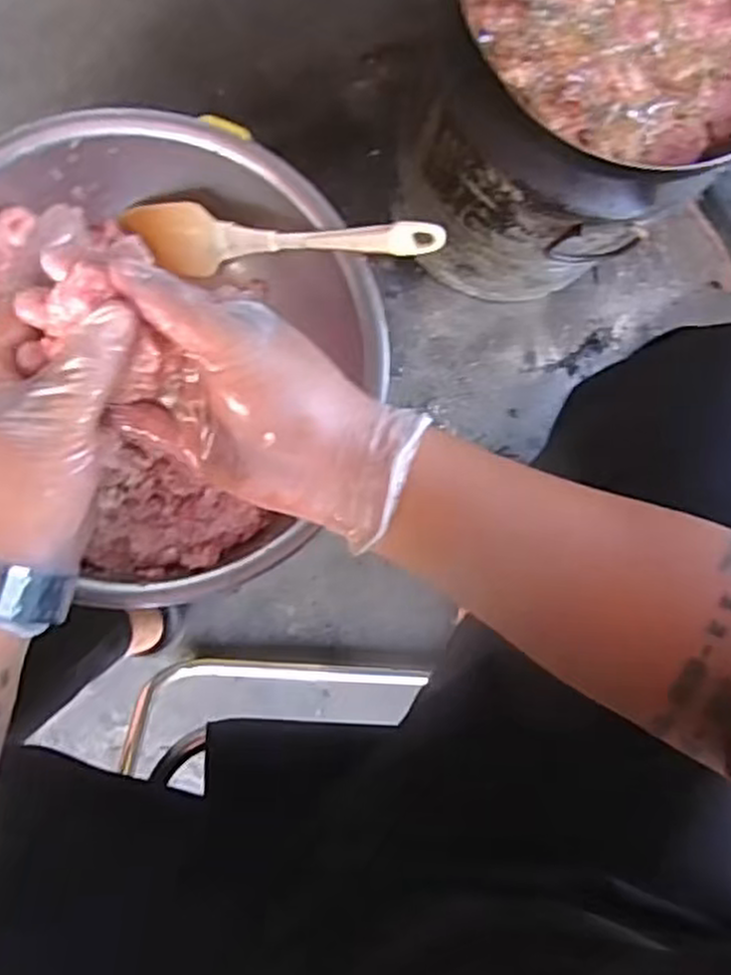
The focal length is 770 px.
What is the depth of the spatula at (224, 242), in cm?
50.8
